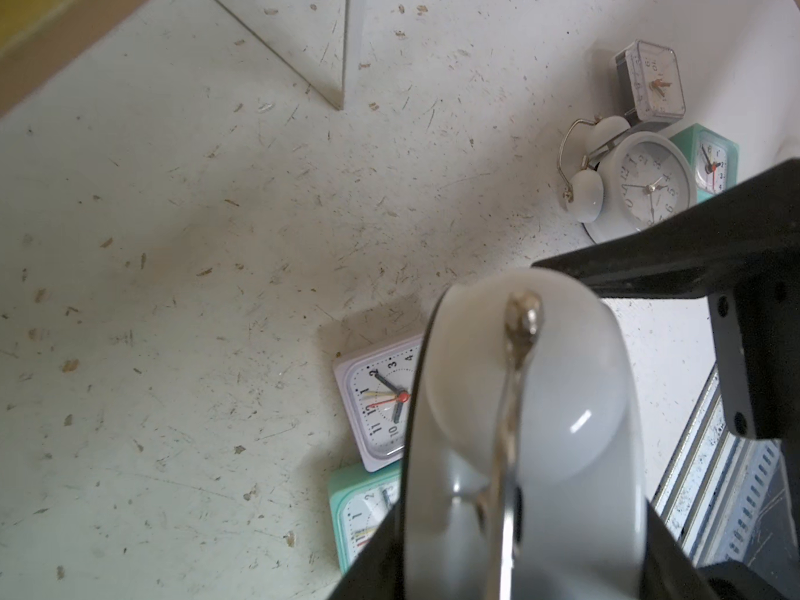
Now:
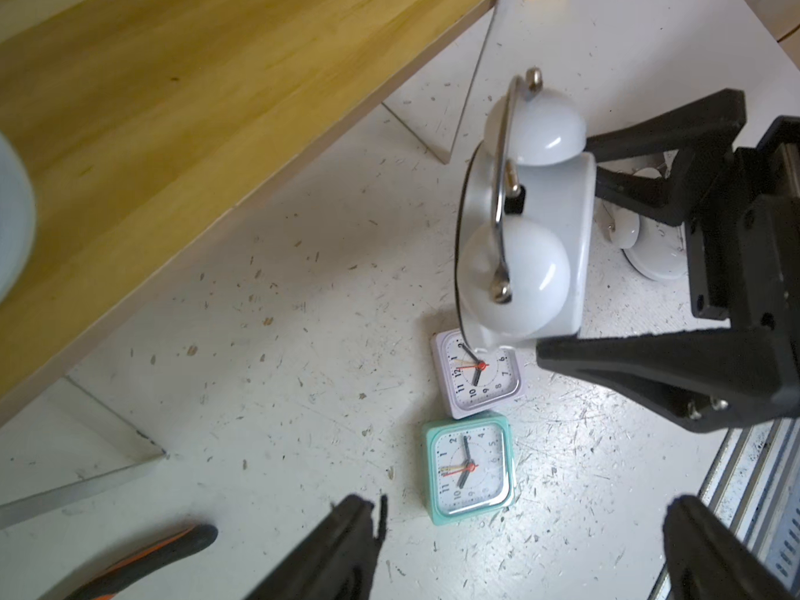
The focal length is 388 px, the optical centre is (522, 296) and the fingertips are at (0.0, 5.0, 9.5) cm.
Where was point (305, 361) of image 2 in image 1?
[143, 416]
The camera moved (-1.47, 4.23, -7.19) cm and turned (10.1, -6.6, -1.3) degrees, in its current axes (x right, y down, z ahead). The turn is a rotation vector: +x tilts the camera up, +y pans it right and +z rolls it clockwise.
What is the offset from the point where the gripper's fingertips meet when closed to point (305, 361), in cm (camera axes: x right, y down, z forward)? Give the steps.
In image 1: (143, 416)
Lens distortion: small
With the camera's turn undone = (143, 416) rotated by (-10.1, 6.6, 1.3) degrees = (198, 471)
Parallax in y = 471 − 361 = 110 px
Pixels from centre = 471 − 296 = 175 px
Depth = (focal length × move down − pixels from centre × move ahead) / parallax = (388 × 4.23 − 175 × (-7.19)) / 110 = (1641.24 − (-1258.25)) / 110 = 2899.49 / 110 = 26.4 cm
Right of the camera ≈ -14.8 cm
Down from the camera ≈ 4.2 cm
Offset = (right, down, depth) − fingertips = (-14.8, 4.2, 26.4) − (0.0, 5.0, 9.5) = (-14.8, -0.8, 16.9) cm
Between the fingers? no
